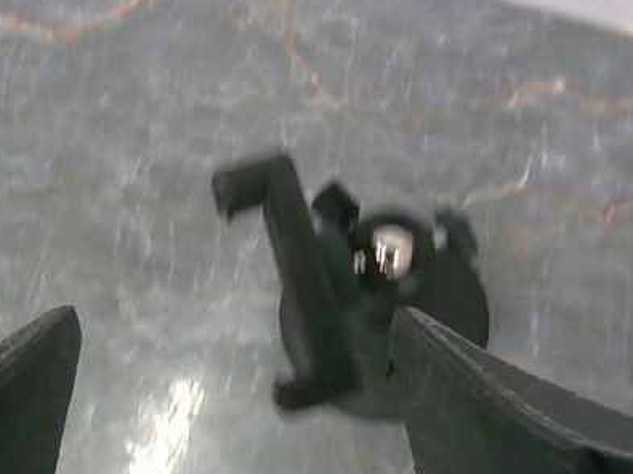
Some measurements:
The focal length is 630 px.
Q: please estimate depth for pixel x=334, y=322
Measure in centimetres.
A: 16.9 cm.
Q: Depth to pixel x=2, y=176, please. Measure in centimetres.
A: 40.3 cm.
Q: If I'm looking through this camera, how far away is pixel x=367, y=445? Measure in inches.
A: 13.4 in.
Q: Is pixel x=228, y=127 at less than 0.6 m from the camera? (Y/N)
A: Y.
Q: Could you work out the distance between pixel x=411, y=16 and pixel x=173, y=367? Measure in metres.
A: 0.261 m.
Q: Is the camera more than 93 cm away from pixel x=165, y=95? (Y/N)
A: N.
